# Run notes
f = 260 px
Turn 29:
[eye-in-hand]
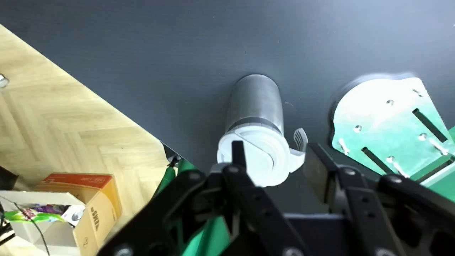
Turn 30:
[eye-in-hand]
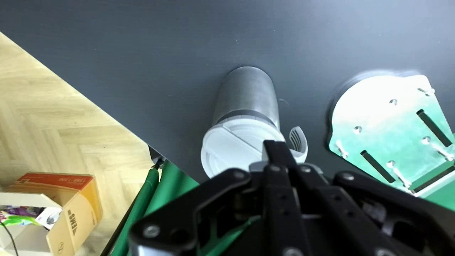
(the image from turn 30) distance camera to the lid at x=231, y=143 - 25 centimeters
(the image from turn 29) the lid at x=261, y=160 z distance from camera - 31 centimeters
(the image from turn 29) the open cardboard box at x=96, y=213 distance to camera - 143 centimeters
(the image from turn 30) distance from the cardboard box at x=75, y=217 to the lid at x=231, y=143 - 143 centimeters
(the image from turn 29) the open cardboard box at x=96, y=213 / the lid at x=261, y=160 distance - 142 centimeters
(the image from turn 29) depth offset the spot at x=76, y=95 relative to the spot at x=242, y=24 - 92 centimeters
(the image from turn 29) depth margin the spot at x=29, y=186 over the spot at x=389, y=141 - 120 centimeters
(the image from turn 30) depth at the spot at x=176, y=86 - 48 centimeters
